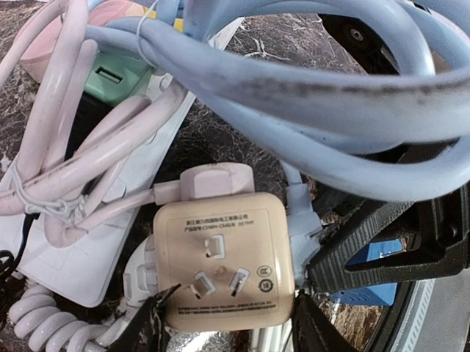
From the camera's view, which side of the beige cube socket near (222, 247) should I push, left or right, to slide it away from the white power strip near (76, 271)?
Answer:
left
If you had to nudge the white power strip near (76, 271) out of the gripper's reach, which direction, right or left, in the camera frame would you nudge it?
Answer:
left
